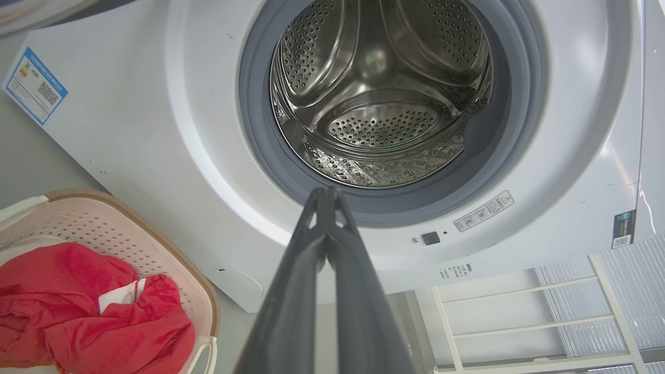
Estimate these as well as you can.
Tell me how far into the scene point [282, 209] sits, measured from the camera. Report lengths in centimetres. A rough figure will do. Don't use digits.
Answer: forty-one centimetres
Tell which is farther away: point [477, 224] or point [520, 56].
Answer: point [477, 224]
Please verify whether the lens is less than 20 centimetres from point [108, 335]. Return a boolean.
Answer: false
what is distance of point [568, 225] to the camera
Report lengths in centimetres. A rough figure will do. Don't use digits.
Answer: thirty-two centimetres
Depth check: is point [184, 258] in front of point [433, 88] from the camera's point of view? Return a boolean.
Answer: true
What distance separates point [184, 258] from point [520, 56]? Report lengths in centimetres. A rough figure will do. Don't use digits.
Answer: fifty centimetres
